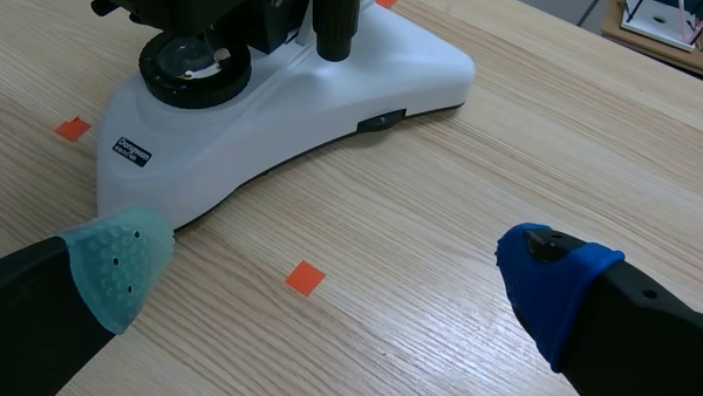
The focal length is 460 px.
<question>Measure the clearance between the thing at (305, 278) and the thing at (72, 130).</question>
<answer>19.6 cm</answer>
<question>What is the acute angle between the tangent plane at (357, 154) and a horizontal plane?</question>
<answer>0 degrees</answer>
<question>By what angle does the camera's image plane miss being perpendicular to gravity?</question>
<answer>33 degrees</answer>
